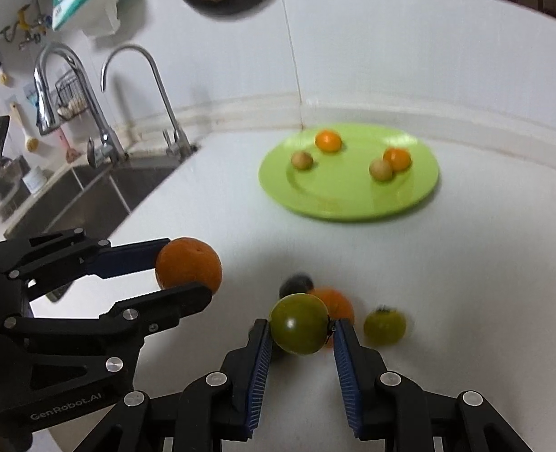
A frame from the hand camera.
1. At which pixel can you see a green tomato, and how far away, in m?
(299, 323), 0.11 m
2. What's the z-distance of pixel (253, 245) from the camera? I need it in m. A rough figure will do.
0.27 m
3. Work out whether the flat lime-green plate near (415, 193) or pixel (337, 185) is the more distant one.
pixel (337, 185)
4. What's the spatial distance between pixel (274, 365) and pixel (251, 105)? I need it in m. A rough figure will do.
0.45 m
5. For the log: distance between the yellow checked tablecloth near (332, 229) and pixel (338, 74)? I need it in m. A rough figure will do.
no yellow checked tablecloth in this image
